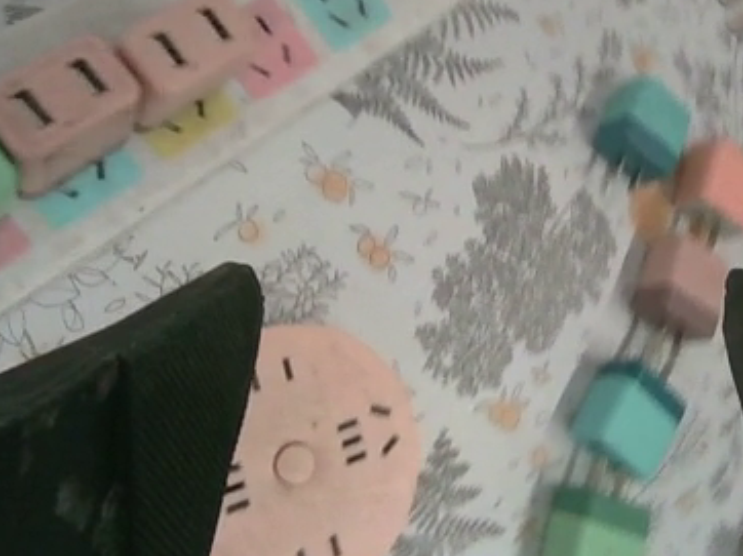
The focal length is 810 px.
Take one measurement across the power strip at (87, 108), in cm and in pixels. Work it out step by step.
Physical size ≈ 7.8 cm
Opposite edges: (31, 20), (153, 210)
Size in the image = √((153 - 31)² + (210 - 20)²) = 226 px
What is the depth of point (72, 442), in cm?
8.3
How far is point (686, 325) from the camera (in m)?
0.411
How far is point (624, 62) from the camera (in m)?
0.461
